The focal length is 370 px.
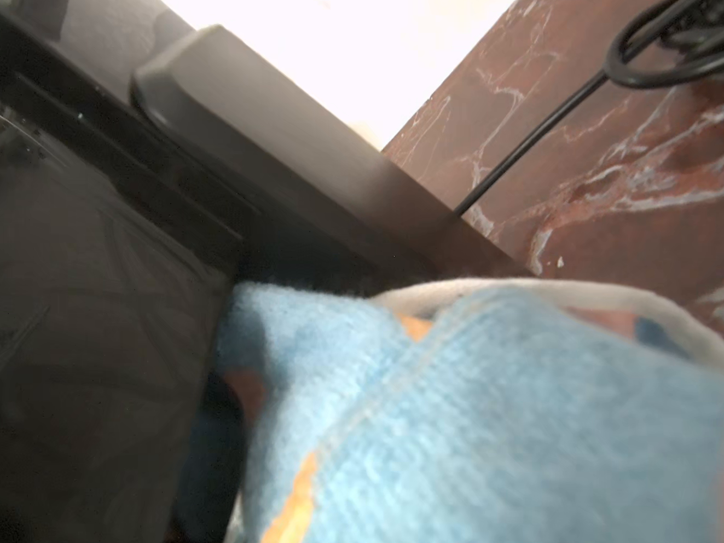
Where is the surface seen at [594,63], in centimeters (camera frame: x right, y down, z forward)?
(14.0, -11.9, 26.4)

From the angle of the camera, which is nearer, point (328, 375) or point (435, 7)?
point (328, 375)

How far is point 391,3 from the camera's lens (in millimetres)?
412

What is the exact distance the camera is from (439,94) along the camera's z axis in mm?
412

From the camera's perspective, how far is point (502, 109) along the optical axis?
0.315m

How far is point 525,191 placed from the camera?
0.836 feet

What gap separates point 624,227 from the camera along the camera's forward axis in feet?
0.644

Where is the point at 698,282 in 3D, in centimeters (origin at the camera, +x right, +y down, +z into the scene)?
(12.5, 0.5, 16.4)

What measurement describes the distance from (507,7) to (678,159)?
269mm

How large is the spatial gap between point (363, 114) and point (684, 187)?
35.7 centimetres

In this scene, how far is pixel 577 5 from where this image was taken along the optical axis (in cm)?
30.7

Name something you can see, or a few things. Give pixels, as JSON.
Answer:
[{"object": "cloth", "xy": [497, 445]}]

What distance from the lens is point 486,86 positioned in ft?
1.146

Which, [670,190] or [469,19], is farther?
[469,19]

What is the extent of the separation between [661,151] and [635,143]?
0.050ft

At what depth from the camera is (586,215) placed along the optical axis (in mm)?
214

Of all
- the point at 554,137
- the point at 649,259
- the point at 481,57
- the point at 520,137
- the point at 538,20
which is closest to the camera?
the point at 649,259

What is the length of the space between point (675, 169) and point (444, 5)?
315mm
